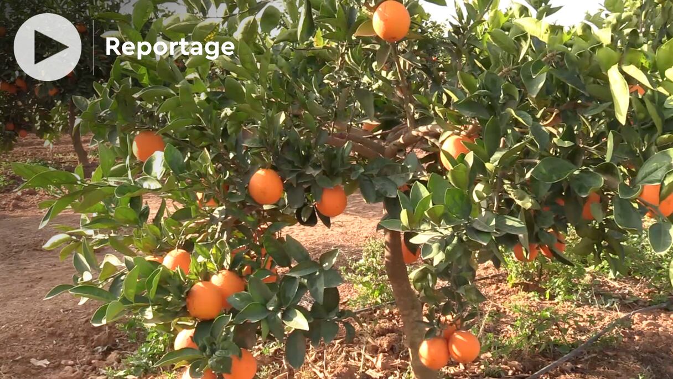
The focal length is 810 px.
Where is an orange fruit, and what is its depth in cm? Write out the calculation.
Pixel: (228, 285)
Edge pixels: (224, 270), (230, 308)
Size in the image = √((230 − 224)² + (308 − 270)²) = 38 px
Actual size ≈ 7.4 cm
Distance = focal length × actual size ÷ size in the image = 810 × 7.4 ÷ 38 = 157.7 cm
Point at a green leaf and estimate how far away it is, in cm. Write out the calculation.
Pixel: (619, 93)
Edge pixels: (614, 65), (625, 124)
Size in the image = √((625 − 614)² + (124 − 65)²) = 60 px
Actual size ≈ 9.8 cm
Distance = focal length × actual size ÷ size in the image = 810 × 9.8 ÷ 60 = 132.3 cm
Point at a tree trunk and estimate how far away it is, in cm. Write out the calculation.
Pixel: (405, 303)
Edge pixels: (388, 230), (424, 378)
Size in the image = √((424 − 388)² + (378 − 230)²) = 152 px
Actual size ≈ 40.4 cm
Distance = focal length × actual size ÷ size in the image = 810 × 40.4 ÷ 152 = 215.3 cm
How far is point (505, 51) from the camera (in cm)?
158.9
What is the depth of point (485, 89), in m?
1.507
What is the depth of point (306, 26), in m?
1.569
